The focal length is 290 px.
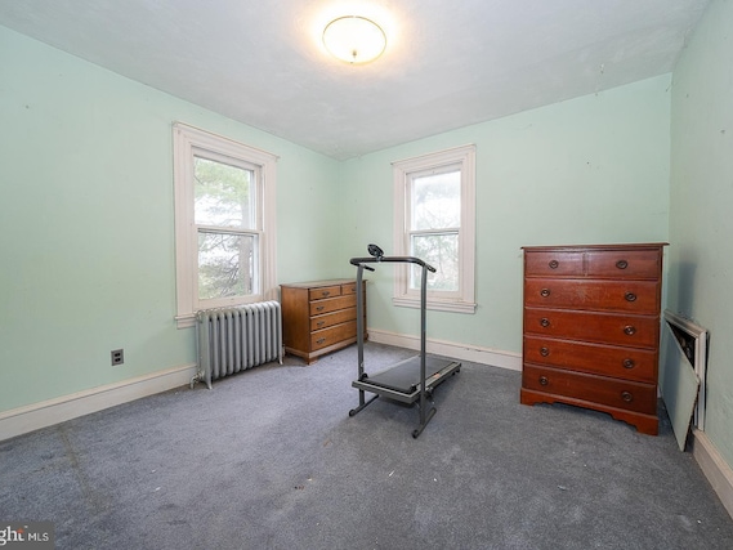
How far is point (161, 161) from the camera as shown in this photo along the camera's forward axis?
2.60 meters

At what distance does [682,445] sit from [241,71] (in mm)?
3845

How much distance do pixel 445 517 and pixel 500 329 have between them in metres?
2.11

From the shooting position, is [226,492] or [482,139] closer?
[226,492]

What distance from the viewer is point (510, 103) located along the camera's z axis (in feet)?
8.77

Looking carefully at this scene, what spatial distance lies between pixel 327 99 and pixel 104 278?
2.36 meters

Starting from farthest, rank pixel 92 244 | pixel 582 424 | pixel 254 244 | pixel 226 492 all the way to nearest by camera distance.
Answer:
pixel 254 244, pixel 92 244, pixel 582 424, pixel 226 492

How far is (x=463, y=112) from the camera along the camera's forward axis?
9.38 feet

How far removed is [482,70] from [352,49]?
105cm

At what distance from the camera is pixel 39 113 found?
206 cm

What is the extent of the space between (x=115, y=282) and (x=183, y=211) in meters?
0.79

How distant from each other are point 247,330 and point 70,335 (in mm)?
1235

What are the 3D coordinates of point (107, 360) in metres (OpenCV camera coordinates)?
(-2.00, 0.66, 2.35)

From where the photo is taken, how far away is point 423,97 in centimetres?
259

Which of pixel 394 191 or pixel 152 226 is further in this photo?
pixel 394 191

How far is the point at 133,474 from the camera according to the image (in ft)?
5.21

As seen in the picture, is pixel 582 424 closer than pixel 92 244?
Yes

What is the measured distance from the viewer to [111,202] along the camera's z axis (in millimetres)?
2346

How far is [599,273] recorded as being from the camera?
74.2 inches

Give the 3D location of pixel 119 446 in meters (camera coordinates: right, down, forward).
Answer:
(-1.50, 1.05, 1.84)

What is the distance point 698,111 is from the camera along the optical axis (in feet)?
5.64

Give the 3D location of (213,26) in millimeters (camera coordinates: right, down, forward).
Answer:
(-956, -1567, 1870)

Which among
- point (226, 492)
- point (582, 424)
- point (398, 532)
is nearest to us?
point (398, 532)
